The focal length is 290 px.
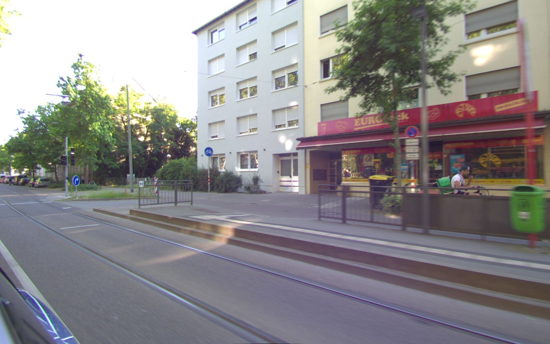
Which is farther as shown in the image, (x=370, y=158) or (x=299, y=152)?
(x=299, y=152)

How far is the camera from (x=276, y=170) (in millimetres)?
21258

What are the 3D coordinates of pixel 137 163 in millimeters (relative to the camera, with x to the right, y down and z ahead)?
(-24539, -1331, 52407)

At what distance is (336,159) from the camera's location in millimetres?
20406

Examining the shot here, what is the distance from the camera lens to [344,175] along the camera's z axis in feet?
65.7

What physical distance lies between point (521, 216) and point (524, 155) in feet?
41.7

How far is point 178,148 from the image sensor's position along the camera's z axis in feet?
171

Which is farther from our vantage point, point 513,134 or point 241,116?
point 241,116

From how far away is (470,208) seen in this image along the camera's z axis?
18.0ft

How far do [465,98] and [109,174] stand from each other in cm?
4509

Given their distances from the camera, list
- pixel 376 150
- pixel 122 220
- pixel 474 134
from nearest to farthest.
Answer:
pixel 122 220, pixel 474 134, pixel 376 150

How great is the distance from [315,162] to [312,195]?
8.26ft

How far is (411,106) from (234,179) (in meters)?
12.7

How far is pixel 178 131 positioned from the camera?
48951 millimetres

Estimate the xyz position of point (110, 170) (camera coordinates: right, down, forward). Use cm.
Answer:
(-2429, -6, 4332)

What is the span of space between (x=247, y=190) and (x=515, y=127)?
1505cm

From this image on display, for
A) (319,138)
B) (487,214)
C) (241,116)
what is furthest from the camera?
(241,116)

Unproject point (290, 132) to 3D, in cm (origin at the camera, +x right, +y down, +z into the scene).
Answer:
(140, -259, 1974)

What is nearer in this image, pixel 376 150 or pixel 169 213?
pixel 169 213

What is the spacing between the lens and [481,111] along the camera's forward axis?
481 inches

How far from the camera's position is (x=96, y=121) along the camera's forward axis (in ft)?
104

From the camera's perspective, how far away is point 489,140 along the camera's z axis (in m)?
12.6

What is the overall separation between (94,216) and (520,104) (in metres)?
17.1
